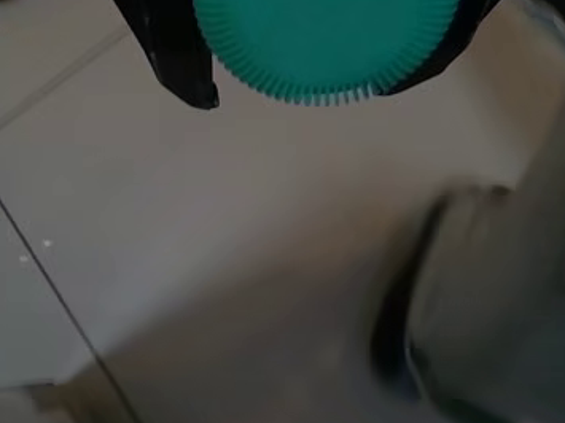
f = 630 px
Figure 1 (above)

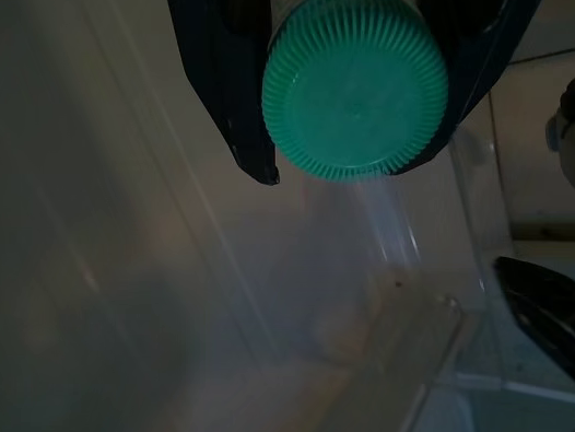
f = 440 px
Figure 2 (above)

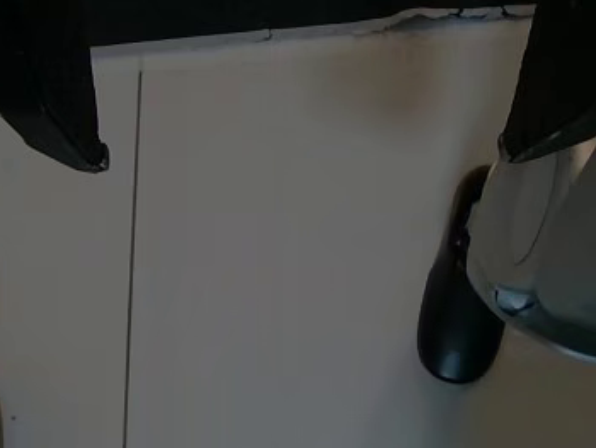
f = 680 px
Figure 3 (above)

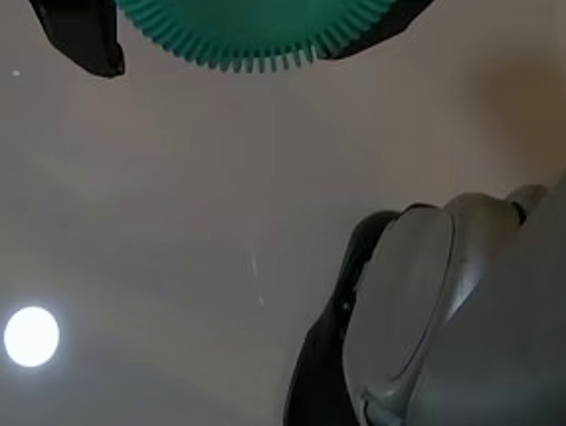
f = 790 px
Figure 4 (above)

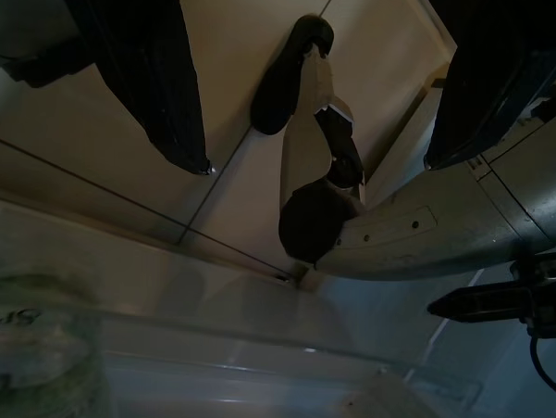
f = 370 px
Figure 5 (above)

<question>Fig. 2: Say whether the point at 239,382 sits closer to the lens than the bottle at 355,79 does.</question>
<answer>No</answer>
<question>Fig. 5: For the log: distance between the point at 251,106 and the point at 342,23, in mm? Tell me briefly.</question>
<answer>Roughly 201 mm in a straight line.</answer>
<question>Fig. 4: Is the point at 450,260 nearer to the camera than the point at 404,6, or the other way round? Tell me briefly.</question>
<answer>The point at 404,6 is closer.</answer>
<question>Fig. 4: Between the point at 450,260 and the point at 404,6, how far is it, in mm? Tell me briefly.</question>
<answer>Somewhere around 211 mm.</answer>
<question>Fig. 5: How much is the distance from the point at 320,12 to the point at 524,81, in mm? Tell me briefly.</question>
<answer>It's about 585 mm.</answer>
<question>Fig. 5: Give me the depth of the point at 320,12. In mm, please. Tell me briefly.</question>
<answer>It's 585 mm away.</answer>
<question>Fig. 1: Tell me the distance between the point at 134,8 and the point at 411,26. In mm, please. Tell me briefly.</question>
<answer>About 34 mm.</answer>
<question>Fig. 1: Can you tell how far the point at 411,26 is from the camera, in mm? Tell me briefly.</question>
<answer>Estimated at 71 mm.</answer>
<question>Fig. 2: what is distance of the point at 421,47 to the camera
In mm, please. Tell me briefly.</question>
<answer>Looks like 66 mm.</answer>
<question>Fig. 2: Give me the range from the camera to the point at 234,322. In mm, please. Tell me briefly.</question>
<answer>Depth: 247 mm.</answer>
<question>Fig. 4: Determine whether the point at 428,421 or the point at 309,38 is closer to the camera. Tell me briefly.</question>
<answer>The point at 309,38, by the look of it.</answer>
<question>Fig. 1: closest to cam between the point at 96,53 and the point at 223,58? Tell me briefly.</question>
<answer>I'd say the point at 223,58.</answer>
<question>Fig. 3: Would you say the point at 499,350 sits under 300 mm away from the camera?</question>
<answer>No</answer>
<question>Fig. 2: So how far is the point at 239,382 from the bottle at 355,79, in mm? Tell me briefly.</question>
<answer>Just about 218 mm.</answer>
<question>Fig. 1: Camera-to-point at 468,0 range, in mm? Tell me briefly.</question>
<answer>The point at 468,0 sits about 83 mm away.</answer>
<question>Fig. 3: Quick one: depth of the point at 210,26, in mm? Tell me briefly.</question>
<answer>It's roughly 601 mm from the lens.</answer>
